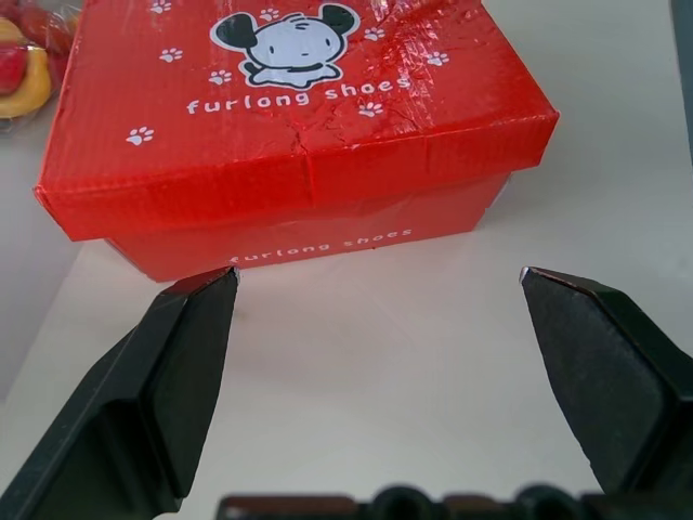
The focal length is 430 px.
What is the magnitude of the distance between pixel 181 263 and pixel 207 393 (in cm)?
15.1

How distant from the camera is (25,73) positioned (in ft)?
0.868

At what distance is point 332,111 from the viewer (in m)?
0.175

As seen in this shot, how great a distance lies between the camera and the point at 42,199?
0.158 meters

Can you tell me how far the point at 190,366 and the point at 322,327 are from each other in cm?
14.7

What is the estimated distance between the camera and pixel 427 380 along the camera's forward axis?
0.205 meters

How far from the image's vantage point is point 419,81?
0.183 m

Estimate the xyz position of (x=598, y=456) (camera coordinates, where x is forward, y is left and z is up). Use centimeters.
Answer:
(7.4, -4.5, -3.5)

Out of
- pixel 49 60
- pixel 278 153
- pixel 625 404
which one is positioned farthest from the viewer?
pixel 49 60

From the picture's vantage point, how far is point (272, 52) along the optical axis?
0.195 m

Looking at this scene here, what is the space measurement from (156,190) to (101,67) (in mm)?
76

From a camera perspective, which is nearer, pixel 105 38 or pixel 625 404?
pixel 625 404

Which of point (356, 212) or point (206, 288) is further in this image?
point (356, 212)

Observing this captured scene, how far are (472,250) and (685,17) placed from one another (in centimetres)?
25.6

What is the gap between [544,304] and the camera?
9.3cm

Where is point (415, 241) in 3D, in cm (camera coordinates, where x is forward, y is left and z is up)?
(24.2, -3.9, 1.1)

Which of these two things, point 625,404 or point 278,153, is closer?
point 625,404

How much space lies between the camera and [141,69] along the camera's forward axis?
0.190 metres

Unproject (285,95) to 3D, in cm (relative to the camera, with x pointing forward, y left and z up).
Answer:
(18.0, 2.6, 7.0)

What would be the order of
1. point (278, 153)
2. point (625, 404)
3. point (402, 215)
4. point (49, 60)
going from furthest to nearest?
point (49, 60) → point (402, 215) → point (278, 153) → point (625, 404)

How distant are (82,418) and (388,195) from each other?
15.3 cm

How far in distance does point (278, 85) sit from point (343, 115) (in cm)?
3.4

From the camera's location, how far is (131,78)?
0.187 m
